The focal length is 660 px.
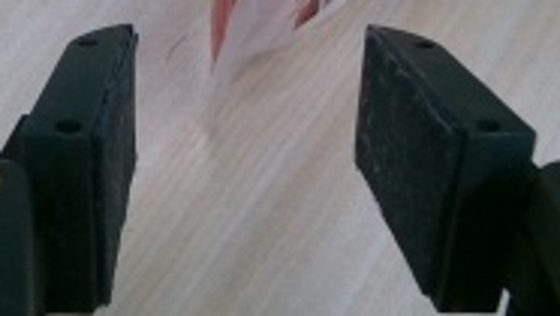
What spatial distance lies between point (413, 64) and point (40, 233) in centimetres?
5.7

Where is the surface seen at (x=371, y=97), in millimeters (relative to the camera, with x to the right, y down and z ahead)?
(15, -11, 114)

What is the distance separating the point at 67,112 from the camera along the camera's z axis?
0.266 ft

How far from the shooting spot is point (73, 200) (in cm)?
8.0

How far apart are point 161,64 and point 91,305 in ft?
0.305

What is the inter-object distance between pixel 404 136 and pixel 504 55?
0.349 ft

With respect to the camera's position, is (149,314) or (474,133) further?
(149,314)

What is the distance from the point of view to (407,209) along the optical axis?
0.097 meters

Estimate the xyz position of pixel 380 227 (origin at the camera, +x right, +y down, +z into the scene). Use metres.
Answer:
(0.024, 0.016, 0.167)

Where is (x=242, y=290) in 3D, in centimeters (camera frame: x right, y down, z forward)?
(-0.9, 3.0, 15.6)

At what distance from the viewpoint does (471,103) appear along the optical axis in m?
0.087

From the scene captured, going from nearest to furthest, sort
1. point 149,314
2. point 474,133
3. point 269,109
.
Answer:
point 474,133, point 149,314, point 269,109

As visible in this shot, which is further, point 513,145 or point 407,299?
point 407,299

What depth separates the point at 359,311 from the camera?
160 mm

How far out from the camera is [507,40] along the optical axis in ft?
0.626

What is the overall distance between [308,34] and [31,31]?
75 millimetres

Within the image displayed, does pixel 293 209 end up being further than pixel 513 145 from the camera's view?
Yes

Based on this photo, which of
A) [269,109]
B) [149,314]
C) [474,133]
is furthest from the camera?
[269,109]

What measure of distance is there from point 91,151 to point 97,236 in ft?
0.040

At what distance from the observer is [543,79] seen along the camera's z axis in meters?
0.189

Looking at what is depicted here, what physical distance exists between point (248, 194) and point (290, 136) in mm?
19

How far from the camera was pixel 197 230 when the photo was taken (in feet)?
0.518

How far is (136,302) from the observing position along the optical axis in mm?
150
